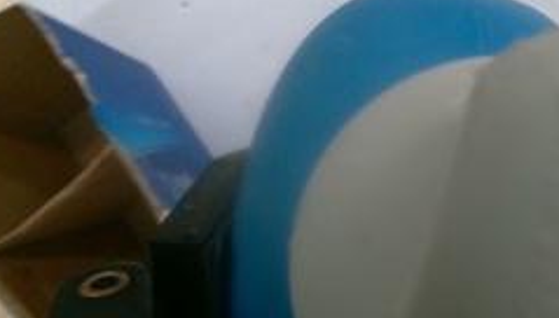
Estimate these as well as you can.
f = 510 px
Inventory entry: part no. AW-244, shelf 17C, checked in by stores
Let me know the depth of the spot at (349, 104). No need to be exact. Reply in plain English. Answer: It's about 72 mm away.
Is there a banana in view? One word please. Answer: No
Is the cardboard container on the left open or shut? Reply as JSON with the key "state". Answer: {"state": "open"}
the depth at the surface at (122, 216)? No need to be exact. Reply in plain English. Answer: That's 452 mm.
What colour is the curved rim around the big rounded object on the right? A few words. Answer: Bright blue
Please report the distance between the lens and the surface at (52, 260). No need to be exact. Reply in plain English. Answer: 348 mm, roughly.
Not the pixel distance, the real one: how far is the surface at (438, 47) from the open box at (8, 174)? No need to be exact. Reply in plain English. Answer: Around 361 mm.
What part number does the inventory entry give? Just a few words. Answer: AW-244
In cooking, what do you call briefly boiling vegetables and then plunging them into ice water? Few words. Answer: Blanching
